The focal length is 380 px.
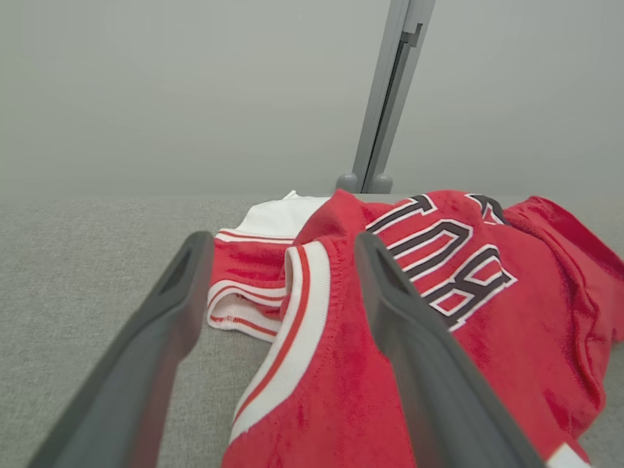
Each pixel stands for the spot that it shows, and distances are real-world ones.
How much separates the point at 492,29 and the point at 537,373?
0.596m

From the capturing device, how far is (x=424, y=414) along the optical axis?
6.5 centimetres

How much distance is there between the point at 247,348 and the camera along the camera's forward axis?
0.219 metres

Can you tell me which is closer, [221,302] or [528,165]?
[221,302]

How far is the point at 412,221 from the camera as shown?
23.2 cm

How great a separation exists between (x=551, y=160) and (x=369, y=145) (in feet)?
1.316

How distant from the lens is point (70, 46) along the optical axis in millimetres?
500

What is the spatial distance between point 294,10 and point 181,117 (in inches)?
9.50

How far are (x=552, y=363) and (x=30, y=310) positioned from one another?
0.998ft

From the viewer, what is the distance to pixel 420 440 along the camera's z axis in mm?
67

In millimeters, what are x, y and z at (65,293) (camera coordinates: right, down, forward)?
(-161, 39, 237)

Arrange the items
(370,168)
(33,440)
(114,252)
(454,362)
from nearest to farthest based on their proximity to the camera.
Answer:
(454,362)
(33,440)
(114,252)
(370,168)

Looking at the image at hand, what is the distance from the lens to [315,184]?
709mm

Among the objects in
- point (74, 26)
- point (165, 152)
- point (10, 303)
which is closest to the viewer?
point (10, 303)

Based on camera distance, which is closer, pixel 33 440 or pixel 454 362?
pixel 454 362

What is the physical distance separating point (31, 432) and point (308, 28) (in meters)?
0.568

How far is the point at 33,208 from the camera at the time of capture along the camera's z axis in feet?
1.056

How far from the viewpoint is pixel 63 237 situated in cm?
28.7

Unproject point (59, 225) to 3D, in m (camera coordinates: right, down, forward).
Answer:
(-0.211, -0.007, 0.300)

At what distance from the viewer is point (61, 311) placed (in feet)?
0.735

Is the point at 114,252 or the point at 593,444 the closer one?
the point at 593,444

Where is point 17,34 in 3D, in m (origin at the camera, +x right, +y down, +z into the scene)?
(-0.412, -0.279, 0.478)

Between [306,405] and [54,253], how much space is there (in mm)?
225
